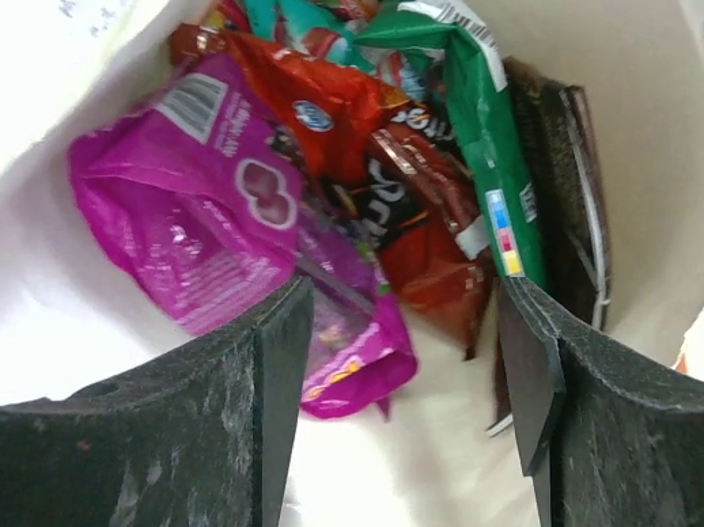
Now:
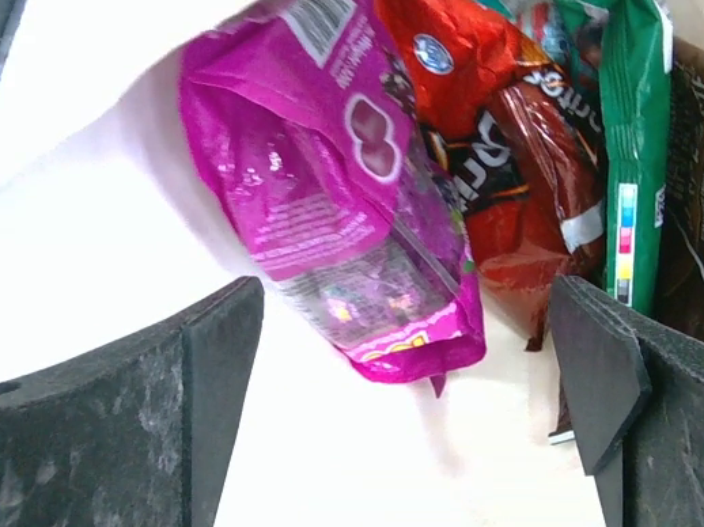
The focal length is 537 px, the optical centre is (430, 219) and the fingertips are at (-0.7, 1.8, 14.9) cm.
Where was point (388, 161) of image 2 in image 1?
[283, 210]
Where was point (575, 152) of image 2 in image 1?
[452, 172]
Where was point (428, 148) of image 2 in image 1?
[331, 198]
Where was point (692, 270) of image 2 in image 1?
[573, 252]
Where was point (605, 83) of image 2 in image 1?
[453, 110]
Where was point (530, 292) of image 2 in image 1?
[451, 305]
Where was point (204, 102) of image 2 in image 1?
[100, 194]
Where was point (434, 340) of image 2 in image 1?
[368, 362]
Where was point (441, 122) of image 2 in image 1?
[337, 173]
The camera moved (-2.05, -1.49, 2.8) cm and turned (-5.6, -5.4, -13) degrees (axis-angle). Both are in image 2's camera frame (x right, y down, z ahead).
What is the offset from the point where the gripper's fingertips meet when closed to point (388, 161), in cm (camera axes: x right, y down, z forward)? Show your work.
Match in image 1: (283, 210)
Lens distortion: small
With the camera's turn undone = (283, 210) rotated by (5.6, 5.4, 13) degrees = (346, 131)
Parallax in x = 346 - 388 = -42 px
Pixels from centre = 346 - 430 = -84 px
Depth = (focal length * move right - pixels from centre * move ahead) / parallax = (537 * (-2.05) - (-84) * 2.8) / (-42) = (-1100.85 - (-235.2)) / (-42) = -865.65 / (-42) = 20.6 cm
Right of the camera = (x - centre x) * depth / focal length = (388 - 430) * 20.6 / 537 = -1.6 cm
Down from the camera = (y - centre y) * depth / focal length = (161 - 219) * 20.6 / 537 = -2.2 cm
From the fingertips = (right, down, depth) - fingertips = (-1.6, -2.2, 20.6) - (-0.7, 1.8, 14.9) = (-0.9, -4.0, 5.7) cm
Would the fingertips close on that exact spot? no
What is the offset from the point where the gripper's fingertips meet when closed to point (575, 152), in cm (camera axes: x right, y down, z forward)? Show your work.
Match in image 1: (452, 172)
Lens distortion: small
With the camera's turn undone = (452, 172) rotated by (5.6, 5.4, 13) degrees = (520, 130)
Parallax in x = 520 - 575 = -55 px
Pixels from centre = 520 - 430 = 90 px
Depth = (focal length * move right - pixels from centre * move ahead) / parallax = (537 * (-2.05) - 90 * 2.8) / (-55) = (-1100.85 - 252) / (-55) = -1352.85 / (-55) = 24.6 cm
Right of the camera = (x - centre x) * depth / focal length = (575 - 430) * 24.6 / 537 = 6.6 cm
Down from the camera = (y - centre y) * depth / focal length = (152 - 219) * 24.6 / 537 = -3.1 cm
From the fingertips = (right, down, depth) - fingertips = (6.6, -3.1, 24.6) - (-0.7, 1.8, 14.9) = (7.3, -4.9, 9.7) cm
Would the fingertips close on that exact spot? no
